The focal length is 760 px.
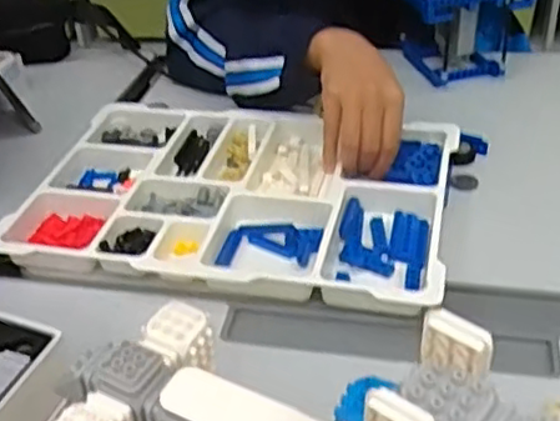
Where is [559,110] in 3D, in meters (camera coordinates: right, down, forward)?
(0.306, -0.110, 0.853)

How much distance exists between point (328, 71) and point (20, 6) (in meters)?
0.464

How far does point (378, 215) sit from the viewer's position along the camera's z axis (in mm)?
681

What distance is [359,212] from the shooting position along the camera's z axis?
26.74 inches

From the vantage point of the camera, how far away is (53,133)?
2.858ft

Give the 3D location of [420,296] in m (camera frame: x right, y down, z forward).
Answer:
(0.105, 0.064, 0.573)

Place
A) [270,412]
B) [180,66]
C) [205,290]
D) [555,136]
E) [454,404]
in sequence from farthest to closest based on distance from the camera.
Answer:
1. [180,66]
2. [555,136]
3. [205,290]
4. [270,412]
5. [454,404]

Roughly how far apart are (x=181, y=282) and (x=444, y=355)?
0.356 metres

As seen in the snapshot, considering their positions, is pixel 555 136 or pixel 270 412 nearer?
pixel 270 412

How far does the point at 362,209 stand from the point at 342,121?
0.081 m

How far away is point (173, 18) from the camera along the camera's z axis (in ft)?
2.999

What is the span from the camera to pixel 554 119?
0.844 m

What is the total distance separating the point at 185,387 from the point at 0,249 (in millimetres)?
330

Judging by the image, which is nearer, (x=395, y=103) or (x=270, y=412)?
(x=270, y=412)

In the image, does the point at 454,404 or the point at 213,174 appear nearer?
the point at 454,404

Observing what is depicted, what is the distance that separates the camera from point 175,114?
86.0 centimetres

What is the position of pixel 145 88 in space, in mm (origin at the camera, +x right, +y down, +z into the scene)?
(-173, -157, 970)

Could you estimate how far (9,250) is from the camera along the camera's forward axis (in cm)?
64.3

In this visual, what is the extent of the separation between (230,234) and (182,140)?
6.58 inches

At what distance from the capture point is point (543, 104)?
0.862 m

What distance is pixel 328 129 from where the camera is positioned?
0.704 meters

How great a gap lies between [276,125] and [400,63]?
208mm

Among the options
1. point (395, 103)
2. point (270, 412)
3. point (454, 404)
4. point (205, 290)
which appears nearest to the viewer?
point (454, 404)
